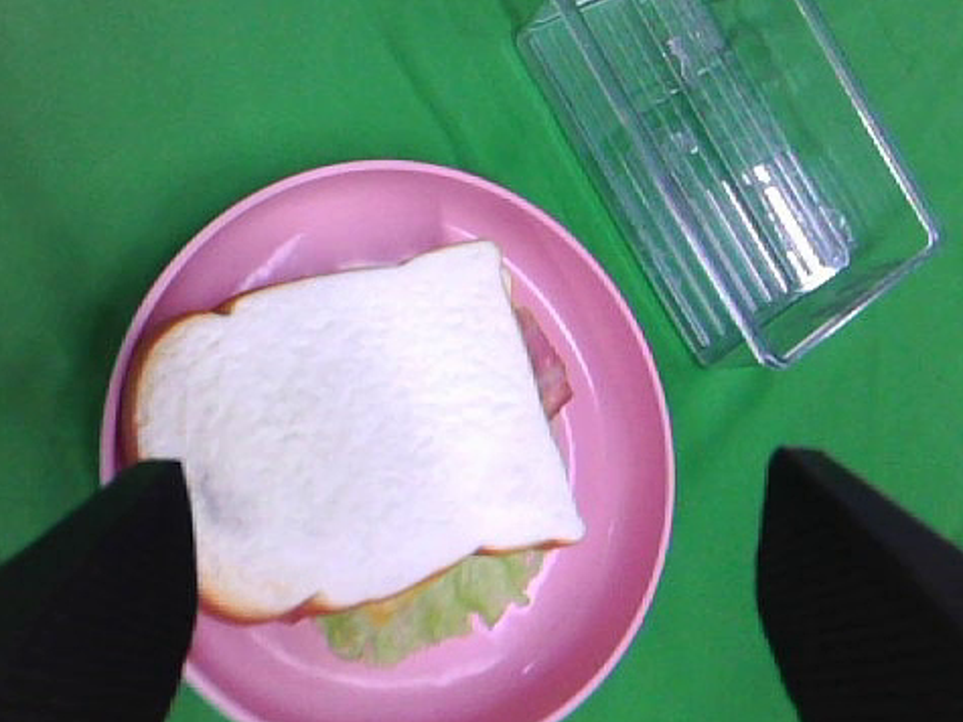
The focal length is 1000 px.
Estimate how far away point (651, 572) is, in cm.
37.3
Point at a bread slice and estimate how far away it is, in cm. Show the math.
Pixel: (353, 426)
Endpoints: (296, 283), (389, 594)
Span in pixels = sqrt((389 - 296)^2 + (594 - 283)^2) = 325 px
Actual span: about 9.9 cm
Depth = focal length * actual span / span in pixels = 1000 * 9.9 / 325 = 30.5 cm
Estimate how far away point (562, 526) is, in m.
0.328
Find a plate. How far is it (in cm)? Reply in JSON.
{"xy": [467, 700], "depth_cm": 34.4}
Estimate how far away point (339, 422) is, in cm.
30.7
